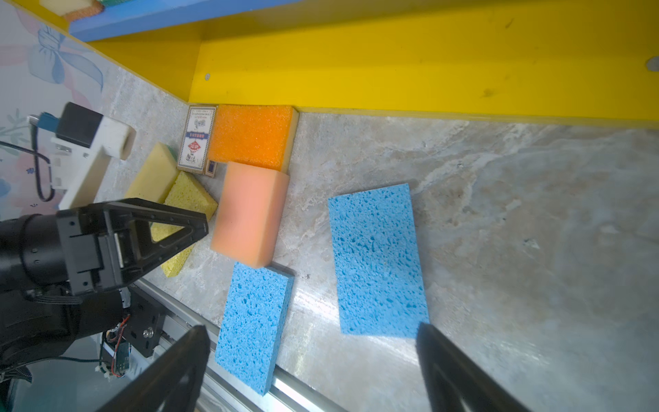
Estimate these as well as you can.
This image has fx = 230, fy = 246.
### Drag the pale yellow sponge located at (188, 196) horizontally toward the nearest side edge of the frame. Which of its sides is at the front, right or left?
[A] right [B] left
[B]

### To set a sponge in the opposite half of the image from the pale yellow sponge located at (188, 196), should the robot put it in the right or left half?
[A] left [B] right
[B]

